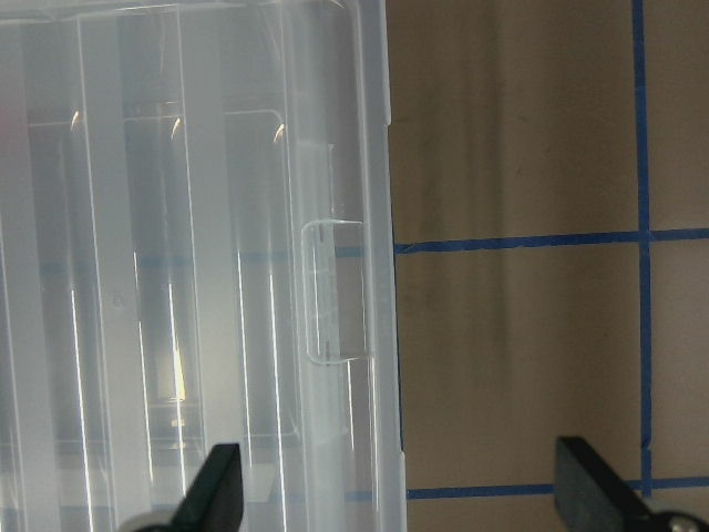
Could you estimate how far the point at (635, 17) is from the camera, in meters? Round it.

0.46

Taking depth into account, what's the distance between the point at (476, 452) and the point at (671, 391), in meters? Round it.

0.19

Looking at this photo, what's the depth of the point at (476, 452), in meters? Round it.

0.50

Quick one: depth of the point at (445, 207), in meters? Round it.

0.48

